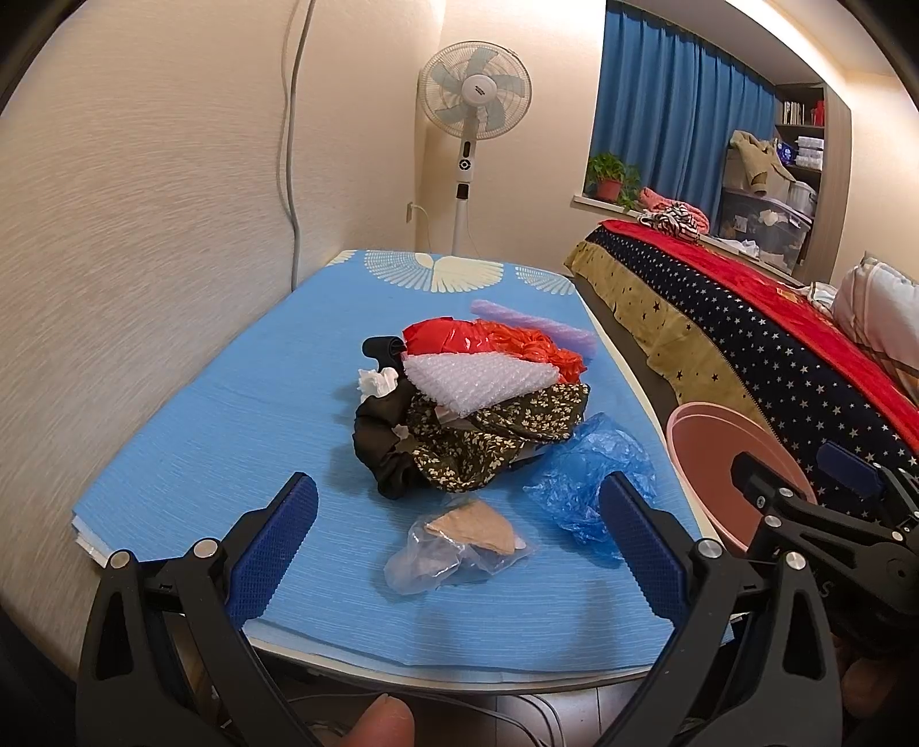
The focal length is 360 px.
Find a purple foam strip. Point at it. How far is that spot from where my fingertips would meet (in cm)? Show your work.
Where the fingertips would meet: pixel (459, 467), depth ~ 13.1 cm
Purple foam strip: pixel (564, 333), depth ~ 35.9 cm
Ahead = object depth - fingertip depth = 35.9 - 13.1 = 22.8 cm
Right of the fingertips ~ 11.0 cm
Down from the fingertips ~ -7.9 cm
Total distance = sqrt(ahead**2 + right**2 + down**2) = sqrt(22.8**2 + 11.0**2 + (-7.9)**2) = 26.5 cm
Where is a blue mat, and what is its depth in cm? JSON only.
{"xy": [218, 436], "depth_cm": 23.6}
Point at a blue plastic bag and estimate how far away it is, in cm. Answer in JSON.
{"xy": [591, 477], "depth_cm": 22.6}
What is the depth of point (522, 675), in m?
0.126
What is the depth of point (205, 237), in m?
0.274
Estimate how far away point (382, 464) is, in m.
0.211
